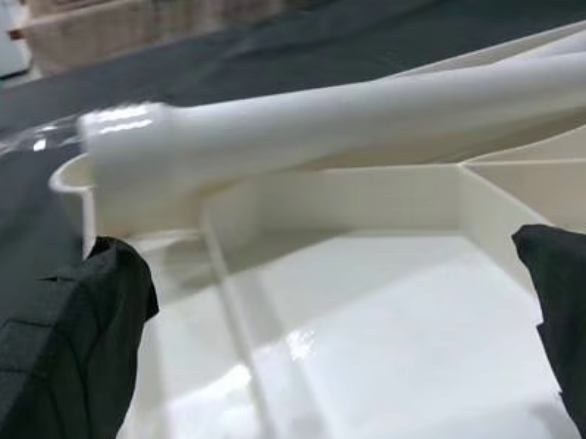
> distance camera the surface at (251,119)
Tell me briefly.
267 millimetres or so.
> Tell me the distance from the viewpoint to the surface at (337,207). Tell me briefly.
It's about 279 millimetres away.
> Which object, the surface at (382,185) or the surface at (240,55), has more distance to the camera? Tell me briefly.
That would be the surface at (240,55).
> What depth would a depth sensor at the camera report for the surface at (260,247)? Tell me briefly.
277 millimetres or so.
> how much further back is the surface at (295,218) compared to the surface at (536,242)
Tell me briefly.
Approximately 183 millimetres.
